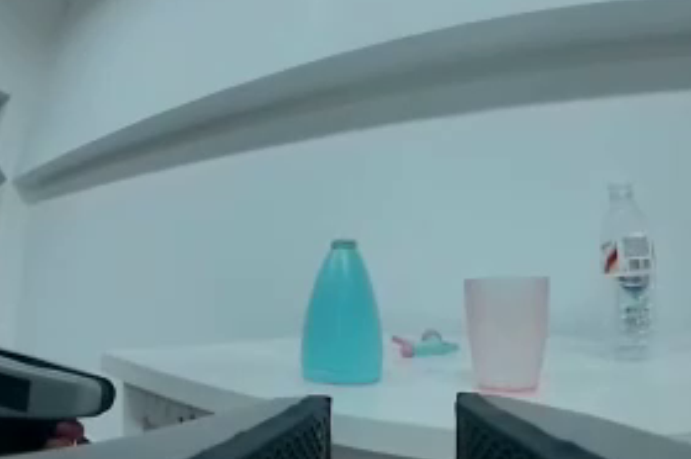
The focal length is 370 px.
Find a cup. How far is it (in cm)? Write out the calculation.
Pixel: (504, 309)
Endpoints: (467, 334), (546, 334)
Size in the image = 546 - 467 = 79 px
True size ≈ 6.5 cm
Depth = focal length · true size / size in the image = 370 · 6.5 / 79 = 30.4 cm
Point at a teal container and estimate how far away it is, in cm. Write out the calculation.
Pixel: (339, 349)
Endpoints: (307, 312), (376, 312)
Size in the image = 376 - 307 = 69 px
True size ≈ 6.6 cm
Depth = focal length · true size / size in the image = 370 · 6.6 / 69 = 35.4 cm
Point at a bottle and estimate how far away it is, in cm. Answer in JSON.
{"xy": [625, 235], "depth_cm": 41.0}
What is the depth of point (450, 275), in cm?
87.9
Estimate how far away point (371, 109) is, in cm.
108.1
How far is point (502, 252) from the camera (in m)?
0.840
